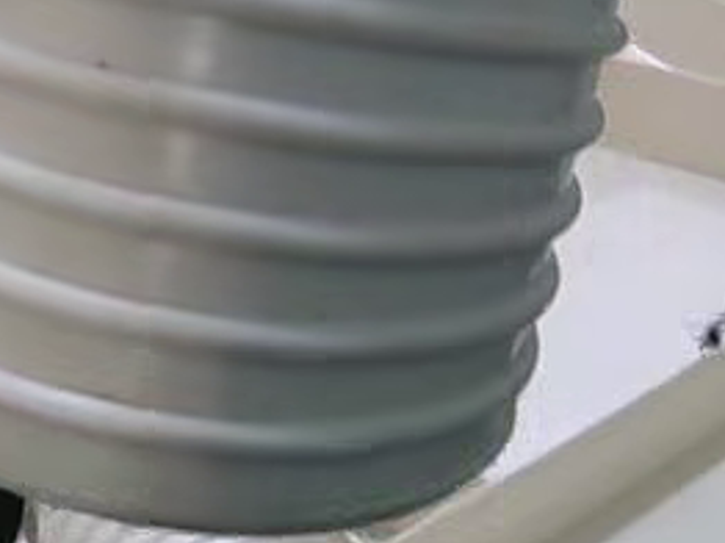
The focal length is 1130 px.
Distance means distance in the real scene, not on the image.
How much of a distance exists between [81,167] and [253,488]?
21 millimetres

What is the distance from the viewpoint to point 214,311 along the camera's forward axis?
0.203 feet

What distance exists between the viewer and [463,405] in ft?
0.24

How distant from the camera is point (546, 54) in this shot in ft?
0.22

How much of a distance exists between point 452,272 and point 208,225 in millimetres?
18

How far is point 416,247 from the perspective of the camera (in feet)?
0.22

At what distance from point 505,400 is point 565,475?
16.3 cm

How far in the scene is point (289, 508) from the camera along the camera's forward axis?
6.9cm

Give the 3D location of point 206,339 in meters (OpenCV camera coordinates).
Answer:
(-0.008, 0.004, 0.062)

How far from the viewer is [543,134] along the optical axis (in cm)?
7.0

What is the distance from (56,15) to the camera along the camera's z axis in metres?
0.06

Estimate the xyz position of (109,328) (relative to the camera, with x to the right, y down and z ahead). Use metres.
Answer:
(-0.014, 0.003, 0.063)

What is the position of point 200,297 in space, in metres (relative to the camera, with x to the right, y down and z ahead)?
(-0.009, 0.001, 0.061)

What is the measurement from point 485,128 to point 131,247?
0.02m

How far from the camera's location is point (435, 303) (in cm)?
6.9

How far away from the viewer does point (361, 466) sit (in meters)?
0.07
